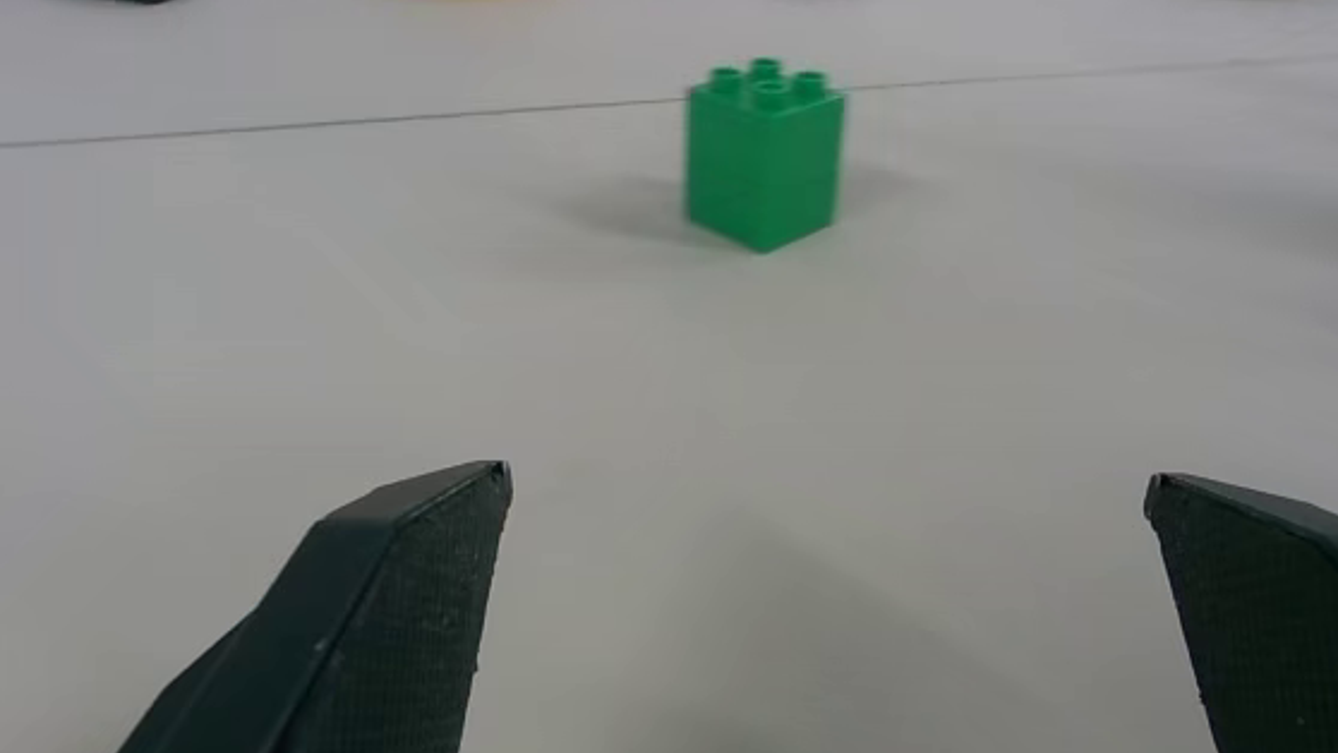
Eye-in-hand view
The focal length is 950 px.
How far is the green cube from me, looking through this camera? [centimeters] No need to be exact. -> 24 cm.
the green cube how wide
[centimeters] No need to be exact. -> 4 cm.
